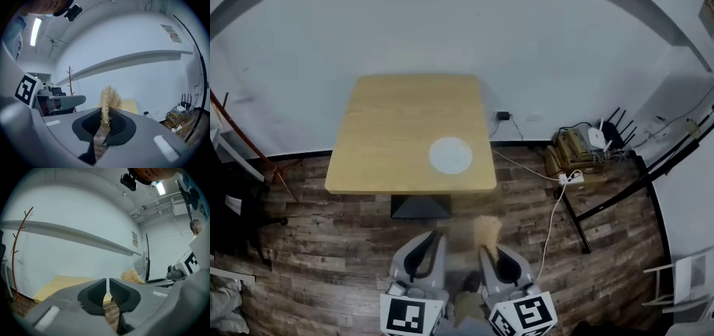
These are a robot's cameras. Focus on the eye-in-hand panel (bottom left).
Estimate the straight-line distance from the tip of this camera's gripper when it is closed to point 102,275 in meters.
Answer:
0.936

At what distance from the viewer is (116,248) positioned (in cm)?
122.9

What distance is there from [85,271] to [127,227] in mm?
1636

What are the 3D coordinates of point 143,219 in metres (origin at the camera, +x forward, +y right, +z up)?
(1.619, 1.650, 1.477)

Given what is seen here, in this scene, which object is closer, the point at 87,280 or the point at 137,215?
the point at 87,280

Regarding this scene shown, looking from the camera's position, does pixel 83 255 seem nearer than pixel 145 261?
Yes

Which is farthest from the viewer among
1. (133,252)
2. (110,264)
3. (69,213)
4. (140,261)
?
(140,261)

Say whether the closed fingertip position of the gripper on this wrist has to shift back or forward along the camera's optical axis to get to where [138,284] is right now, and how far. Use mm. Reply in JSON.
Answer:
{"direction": "back", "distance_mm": 46}

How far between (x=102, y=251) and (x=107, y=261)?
0.223m

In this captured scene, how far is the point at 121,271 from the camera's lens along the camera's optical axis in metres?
1.229

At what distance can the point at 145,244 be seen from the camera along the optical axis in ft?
5.690

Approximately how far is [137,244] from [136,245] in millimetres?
119

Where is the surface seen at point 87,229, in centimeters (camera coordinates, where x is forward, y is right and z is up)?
(72.9, -28.7, 37.1)

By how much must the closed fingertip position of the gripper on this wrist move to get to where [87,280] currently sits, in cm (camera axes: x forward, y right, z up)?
(53.1, -26.8, -35.7)

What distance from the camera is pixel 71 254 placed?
700mm

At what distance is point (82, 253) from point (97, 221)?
646 mm

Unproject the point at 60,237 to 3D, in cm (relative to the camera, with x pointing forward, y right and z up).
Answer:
(62.0, -72.1, 23.9)

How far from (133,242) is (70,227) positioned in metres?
1.681

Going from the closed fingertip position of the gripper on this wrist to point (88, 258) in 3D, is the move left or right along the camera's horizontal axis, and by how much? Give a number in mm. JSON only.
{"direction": "left", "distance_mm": 306}

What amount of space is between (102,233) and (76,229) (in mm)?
451

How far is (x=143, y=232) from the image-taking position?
6.031 ft

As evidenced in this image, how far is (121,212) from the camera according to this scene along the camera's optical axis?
1326 mm

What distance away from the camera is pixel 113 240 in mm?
993

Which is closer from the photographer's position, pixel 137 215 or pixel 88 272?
pixel 88 272

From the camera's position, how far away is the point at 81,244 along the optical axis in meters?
0.796

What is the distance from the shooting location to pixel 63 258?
24.65 inches

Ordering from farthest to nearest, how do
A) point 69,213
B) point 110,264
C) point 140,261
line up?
point 140,261
point 110,264
point 69,213
